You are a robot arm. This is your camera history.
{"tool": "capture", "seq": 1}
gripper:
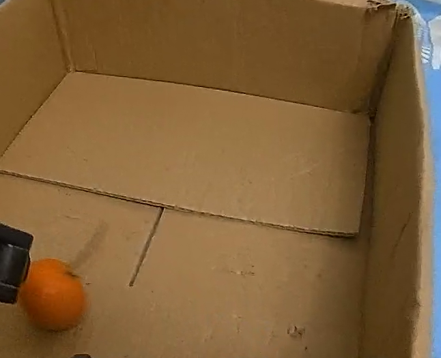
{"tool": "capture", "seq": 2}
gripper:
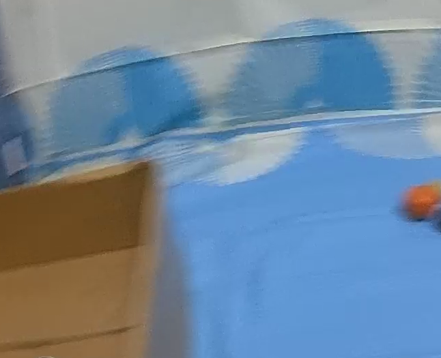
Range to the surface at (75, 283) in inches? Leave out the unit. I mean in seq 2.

21.1

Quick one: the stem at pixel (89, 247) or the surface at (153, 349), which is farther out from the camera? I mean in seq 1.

stem at pixel (89, 247)

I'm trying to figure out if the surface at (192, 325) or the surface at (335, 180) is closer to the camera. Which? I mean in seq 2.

surface at (192, 325)

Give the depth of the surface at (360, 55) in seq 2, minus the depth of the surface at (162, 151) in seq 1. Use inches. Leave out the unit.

15.2

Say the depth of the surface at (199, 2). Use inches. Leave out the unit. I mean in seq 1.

14.6

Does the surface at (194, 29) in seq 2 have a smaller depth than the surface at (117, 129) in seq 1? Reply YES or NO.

NO.

